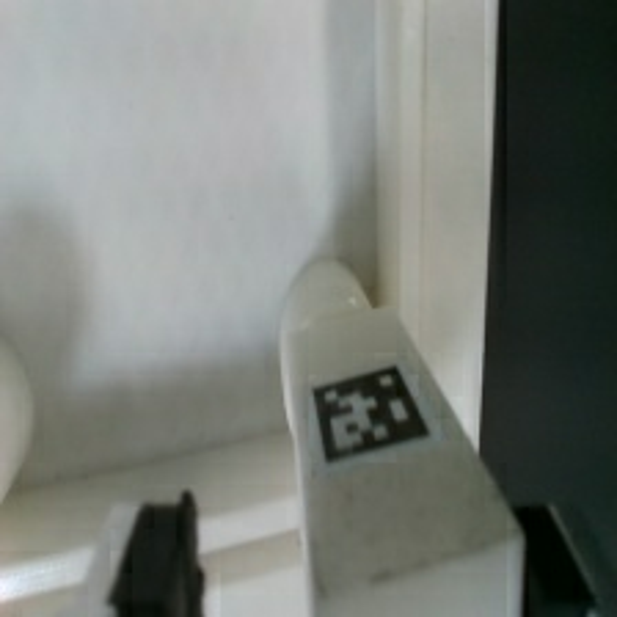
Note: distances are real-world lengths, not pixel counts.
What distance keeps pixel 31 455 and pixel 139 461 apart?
3.4 centimetres

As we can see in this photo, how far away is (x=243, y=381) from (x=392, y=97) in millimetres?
71

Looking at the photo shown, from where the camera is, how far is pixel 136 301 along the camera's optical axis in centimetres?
13.9

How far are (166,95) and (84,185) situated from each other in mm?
29

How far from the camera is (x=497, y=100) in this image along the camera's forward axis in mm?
148

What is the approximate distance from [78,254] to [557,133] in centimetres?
16.2

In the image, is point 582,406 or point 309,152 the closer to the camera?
point 309,152

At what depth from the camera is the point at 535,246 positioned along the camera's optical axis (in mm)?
161

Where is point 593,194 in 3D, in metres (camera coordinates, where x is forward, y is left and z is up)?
(0.161, -0.104, 0.023)

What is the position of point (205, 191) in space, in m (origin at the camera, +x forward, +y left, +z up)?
(0.137, 0.034, 0.020)

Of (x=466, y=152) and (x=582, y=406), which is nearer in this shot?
(x=466, y=152)

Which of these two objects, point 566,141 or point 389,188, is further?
point 566,141

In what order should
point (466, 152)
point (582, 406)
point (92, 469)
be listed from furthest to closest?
1. point (582, 406)
2. point (92, 469)
3. point (466, 152)

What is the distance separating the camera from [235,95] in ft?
0.440

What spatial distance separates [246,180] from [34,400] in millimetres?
79

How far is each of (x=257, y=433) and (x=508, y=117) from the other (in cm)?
10.6

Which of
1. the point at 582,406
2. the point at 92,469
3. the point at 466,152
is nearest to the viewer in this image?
the point at 466,152

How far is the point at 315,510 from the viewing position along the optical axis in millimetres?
68

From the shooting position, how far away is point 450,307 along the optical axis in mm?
129

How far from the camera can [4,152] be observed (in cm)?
12.7

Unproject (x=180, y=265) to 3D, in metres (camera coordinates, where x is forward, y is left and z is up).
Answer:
(0.139, 0.042, 0.007)

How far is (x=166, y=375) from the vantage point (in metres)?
0.144

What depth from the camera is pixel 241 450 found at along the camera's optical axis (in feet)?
0.473
